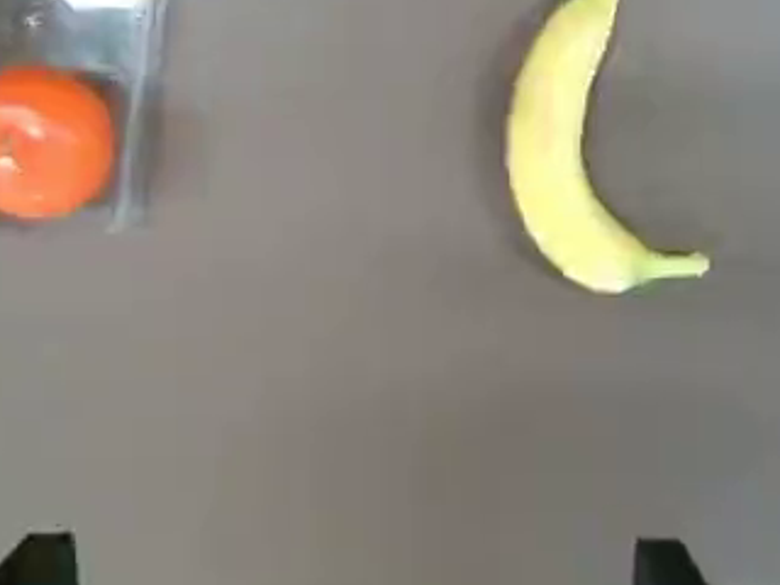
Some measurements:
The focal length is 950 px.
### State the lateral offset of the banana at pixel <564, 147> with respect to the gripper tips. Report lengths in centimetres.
Roughly 8.2 centimetres to the right for the banana at pixel <564, 147>.

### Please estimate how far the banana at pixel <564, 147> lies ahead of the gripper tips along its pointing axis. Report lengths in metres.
0.346 metres more.

